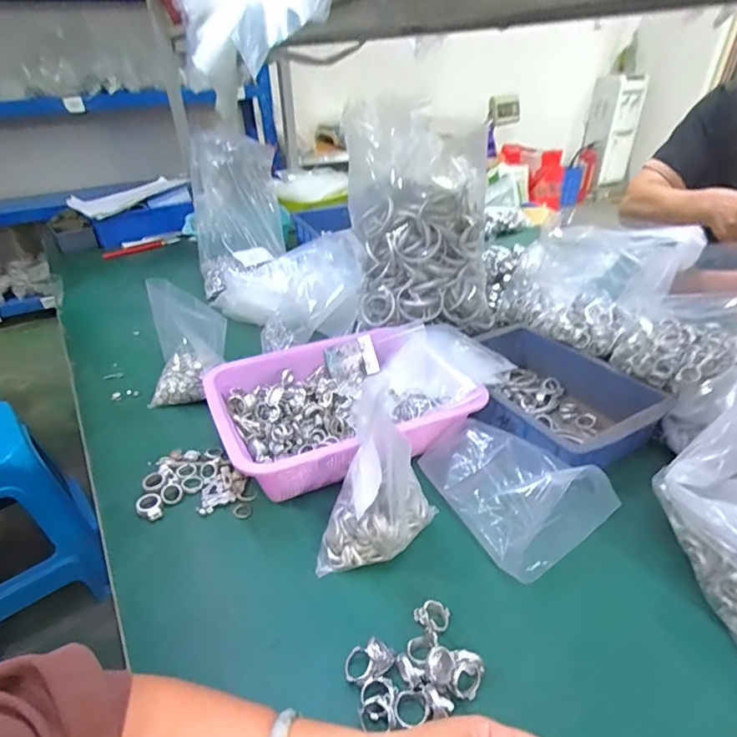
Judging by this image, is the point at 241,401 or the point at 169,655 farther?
the point at 241,401

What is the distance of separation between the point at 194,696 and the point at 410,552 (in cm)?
22.4

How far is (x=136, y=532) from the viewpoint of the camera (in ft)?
1.519

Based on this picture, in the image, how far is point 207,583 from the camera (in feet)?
1.359

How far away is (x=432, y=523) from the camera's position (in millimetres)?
476

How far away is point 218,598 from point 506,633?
25.6 cm

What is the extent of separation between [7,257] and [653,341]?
282.0 cm

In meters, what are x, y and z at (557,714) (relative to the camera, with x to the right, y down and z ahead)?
(0.140, 0.256, 0.329)

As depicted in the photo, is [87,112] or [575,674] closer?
[575,674]

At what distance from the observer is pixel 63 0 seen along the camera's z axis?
186.6cm

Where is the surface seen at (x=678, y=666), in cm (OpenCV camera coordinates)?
(24.3, 23.4, 35.6)

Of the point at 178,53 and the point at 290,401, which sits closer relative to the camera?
the point at 290,401

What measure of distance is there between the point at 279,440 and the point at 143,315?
1.599 ft

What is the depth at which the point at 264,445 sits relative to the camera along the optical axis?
21.40 inches

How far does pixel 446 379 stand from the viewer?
1.929ft

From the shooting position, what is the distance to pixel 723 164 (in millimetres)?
975

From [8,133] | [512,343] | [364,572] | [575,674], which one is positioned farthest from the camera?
[8,133]

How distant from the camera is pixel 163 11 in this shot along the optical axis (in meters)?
1.348

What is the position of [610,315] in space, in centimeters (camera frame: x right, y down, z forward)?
(33.4, -7.1, 66.4)

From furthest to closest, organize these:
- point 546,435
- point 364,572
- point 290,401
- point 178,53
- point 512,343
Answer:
1. point 178,53
2. point 512,343
3. point 290,401
4. point 546,435
5. point 364,572

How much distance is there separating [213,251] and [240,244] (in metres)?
0.069

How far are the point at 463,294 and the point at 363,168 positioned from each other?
0.241 meters

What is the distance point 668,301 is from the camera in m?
0.630
